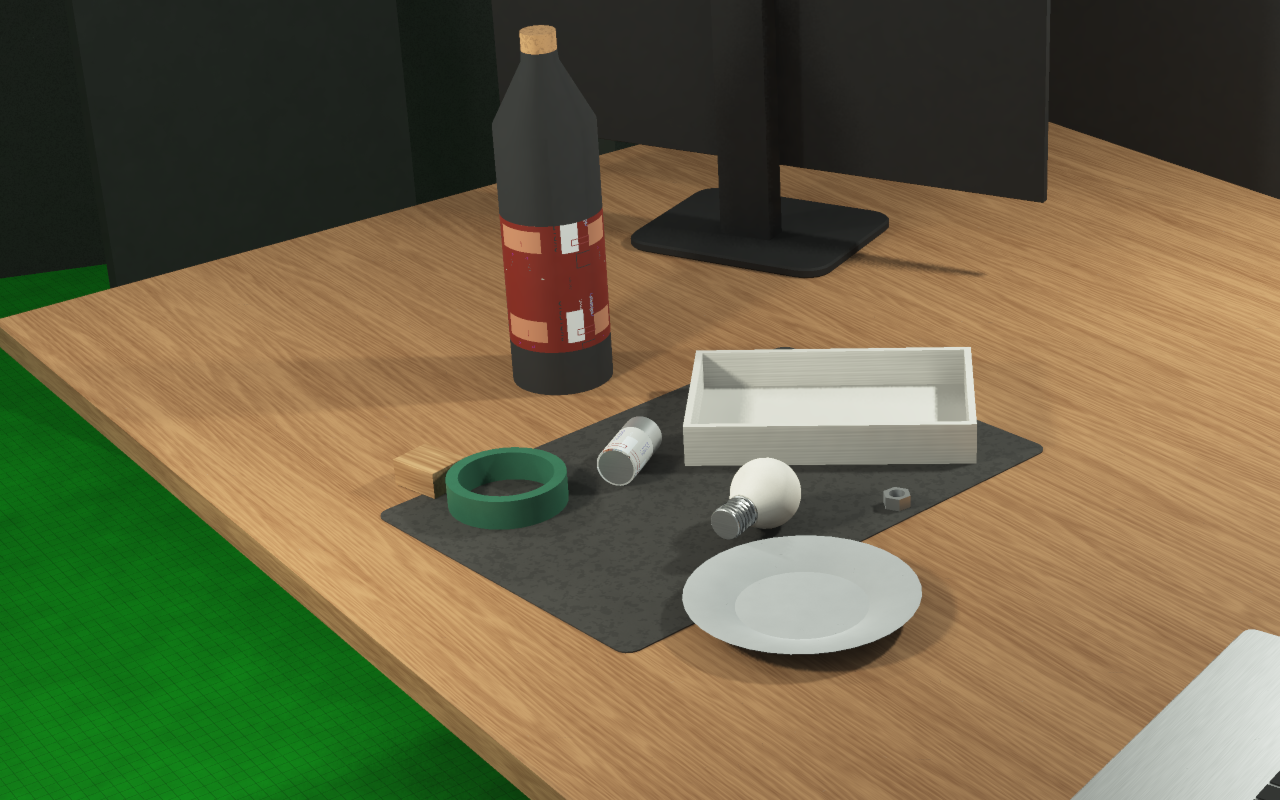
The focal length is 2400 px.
distance camera the block located at (425, 469)
Roughly 6.2 ft.
Depth to the bottle located at (552, 225), please.
Roughly 6.6 ft.
Please report the distance between the lens and the bulb located at (758, 498).
Roughly 5.9 ft.
What's the depth to pixel (1155, 323)?
Roughly 7.0 ft.
How far away from the viewer does pixel (867, 310) sit?
Roughly 7.2 ft.
Tell me which of pixel (818, 229) and pixel (784, 482) is more distant from the lens.
Pixel (818, 229).
